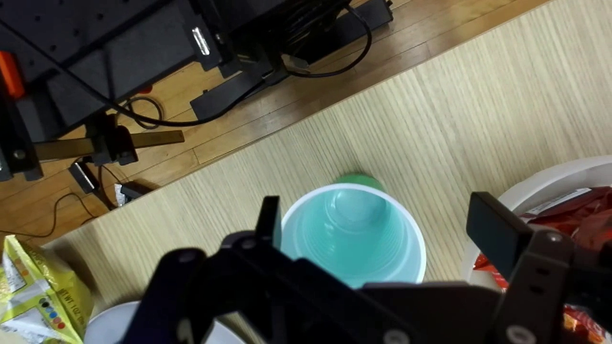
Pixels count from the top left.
Can you tell if the translucent white bowl near (530,186) is more than 400 millimeters away from the camera?
No.
Can you tell if the surface at (121,193) is closer to the camera than the surface at (554,207)?
No.
Identify the one closer to the camera: the surface at (402,309) or the upright green cup near (351,234).
The surface at (402,309) is in front.
